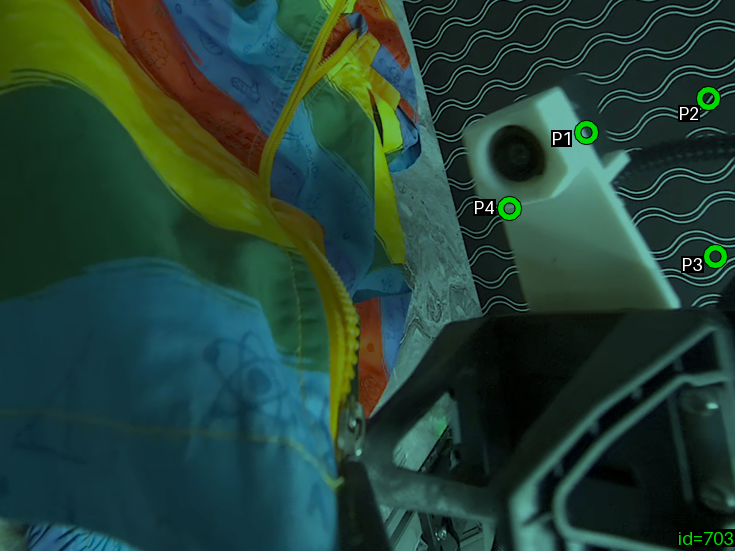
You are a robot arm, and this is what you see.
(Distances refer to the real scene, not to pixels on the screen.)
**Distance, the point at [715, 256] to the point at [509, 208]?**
60.1 centimetres

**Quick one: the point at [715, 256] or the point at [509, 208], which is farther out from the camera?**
The point at [715, 256]

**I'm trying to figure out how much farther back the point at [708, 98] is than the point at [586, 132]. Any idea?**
43.9 centimetres

